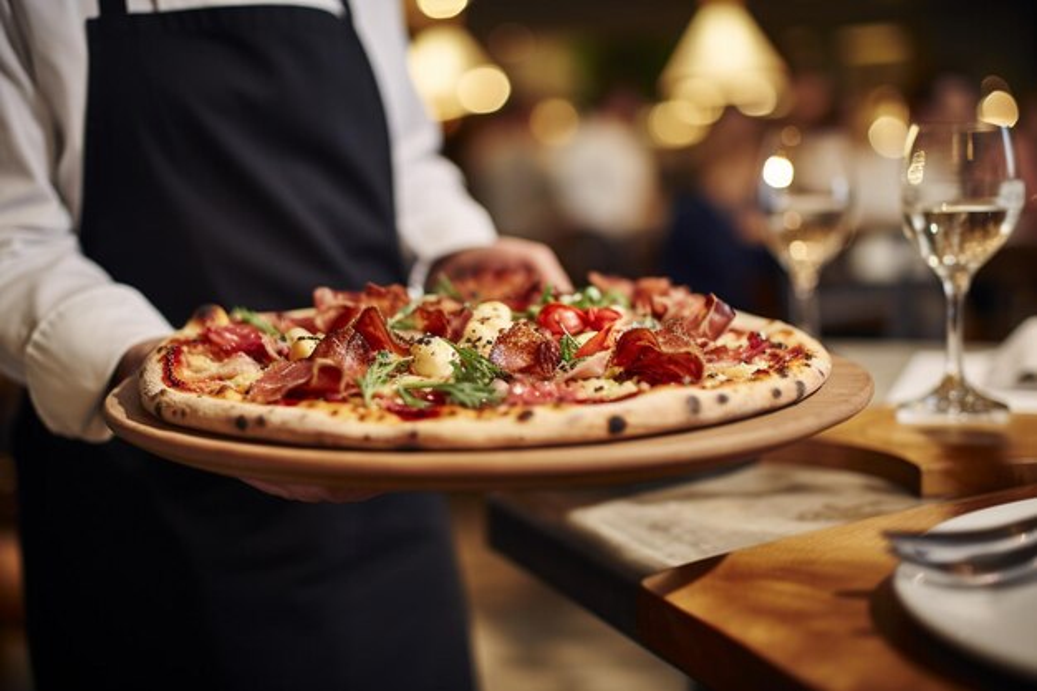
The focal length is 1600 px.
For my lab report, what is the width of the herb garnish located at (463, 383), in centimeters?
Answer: 3.1 cm
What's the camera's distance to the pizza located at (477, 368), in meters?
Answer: 0.786 m
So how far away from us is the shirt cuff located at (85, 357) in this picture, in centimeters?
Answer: 90.6 cm
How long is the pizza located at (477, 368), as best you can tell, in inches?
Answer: 13.5 in
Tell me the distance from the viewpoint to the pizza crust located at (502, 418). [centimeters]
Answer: 72.0 cm
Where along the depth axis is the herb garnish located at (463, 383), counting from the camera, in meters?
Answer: 0.766 m
